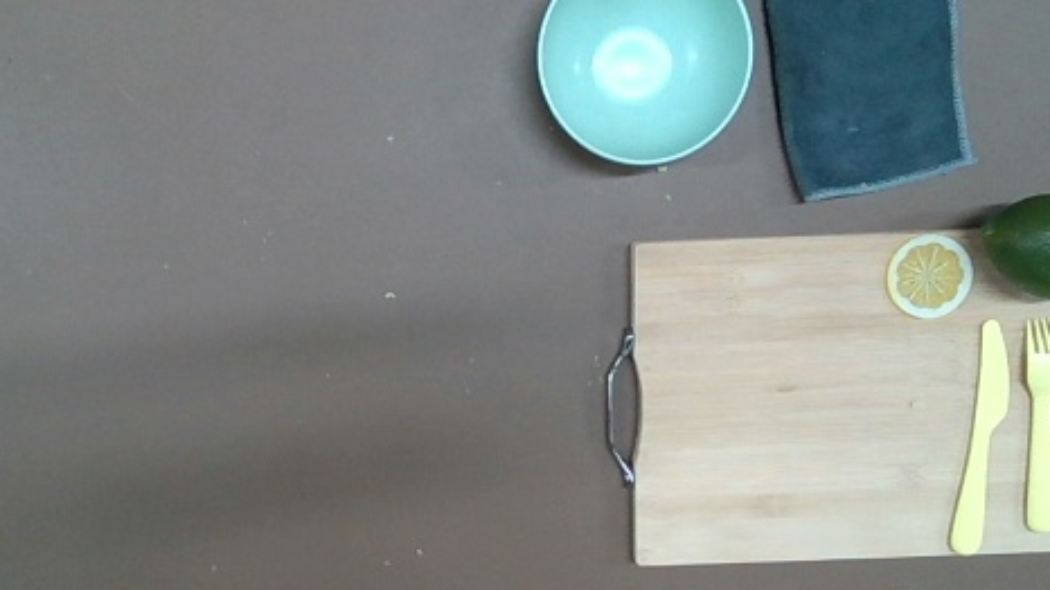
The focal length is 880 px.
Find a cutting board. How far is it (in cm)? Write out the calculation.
Position in the image: (805, 410)
Edges: (861, 235), (871, 557)
Apparent size = √((871 - 861)² + (557 - 235)²) = 322 px
True size ≈ 23.7 cm
Depth = focal length · true size / apparent size = 880 · 23.7 / 322 = 64.8 cm
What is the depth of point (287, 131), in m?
0.59
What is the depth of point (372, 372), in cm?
62.5
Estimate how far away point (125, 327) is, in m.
0.62
